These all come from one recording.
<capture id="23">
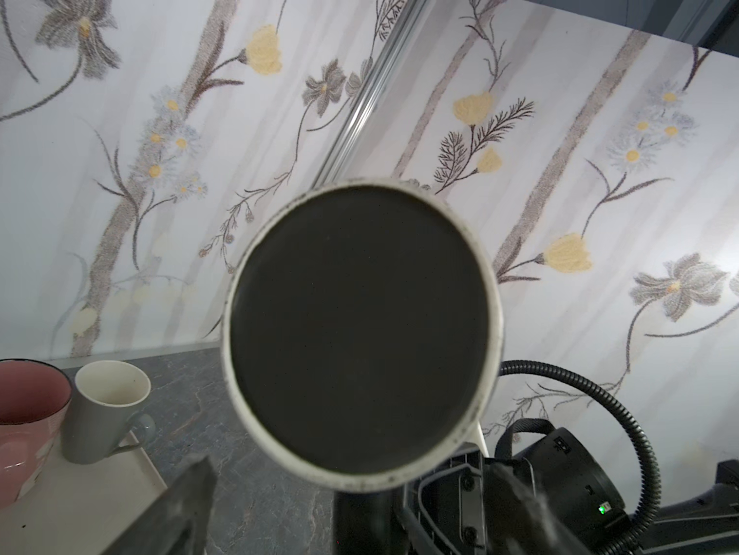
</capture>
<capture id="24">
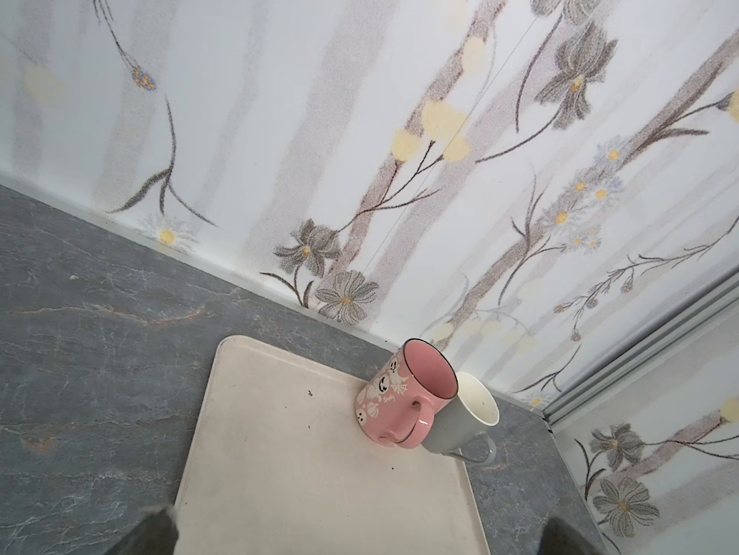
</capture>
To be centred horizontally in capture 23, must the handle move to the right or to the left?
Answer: right
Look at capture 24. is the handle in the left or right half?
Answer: right
